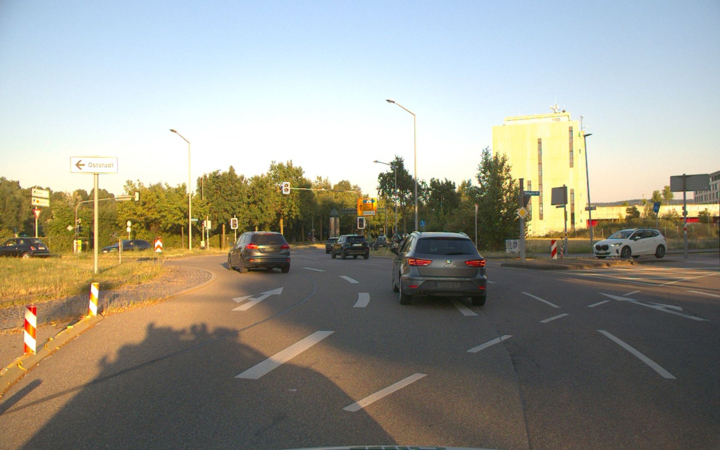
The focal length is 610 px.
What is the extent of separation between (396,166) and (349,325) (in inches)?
2685

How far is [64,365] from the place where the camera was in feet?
21.7

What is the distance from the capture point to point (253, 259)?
2080 centimetres

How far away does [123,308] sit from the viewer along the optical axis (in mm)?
11012

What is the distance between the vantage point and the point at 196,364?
668 cm

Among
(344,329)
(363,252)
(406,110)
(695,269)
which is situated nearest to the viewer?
(344,329)

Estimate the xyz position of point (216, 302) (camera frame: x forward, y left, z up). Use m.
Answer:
(12.42, 3.07, -1.58)

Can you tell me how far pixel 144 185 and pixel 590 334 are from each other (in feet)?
236

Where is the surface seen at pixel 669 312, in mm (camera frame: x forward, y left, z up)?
(10988, -5501, -1586)

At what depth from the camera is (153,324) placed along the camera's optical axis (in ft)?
30.7

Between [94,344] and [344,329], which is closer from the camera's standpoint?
[94,344]

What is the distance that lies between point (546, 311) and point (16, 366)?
27.6 ft

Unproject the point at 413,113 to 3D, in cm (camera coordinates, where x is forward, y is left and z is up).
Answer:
(4267, -337, 723)

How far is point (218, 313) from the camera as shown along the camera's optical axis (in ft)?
35.0

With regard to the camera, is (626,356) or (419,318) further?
(419,318)

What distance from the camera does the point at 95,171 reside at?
54.7ft

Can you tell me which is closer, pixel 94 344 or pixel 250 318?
pixel 94 344

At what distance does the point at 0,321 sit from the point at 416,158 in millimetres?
35340

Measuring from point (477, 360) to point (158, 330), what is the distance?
184 inches

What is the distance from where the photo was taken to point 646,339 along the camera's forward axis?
829cm

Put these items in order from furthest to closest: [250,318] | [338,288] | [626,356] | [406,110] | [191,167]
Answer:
[191,167] > [406,110] > [338,288] > [250,318] > [626,356]

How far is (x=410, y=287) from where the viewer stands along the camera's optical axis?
11.1 meters

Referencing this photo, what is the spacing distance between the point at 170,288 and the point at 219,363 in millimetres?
8475
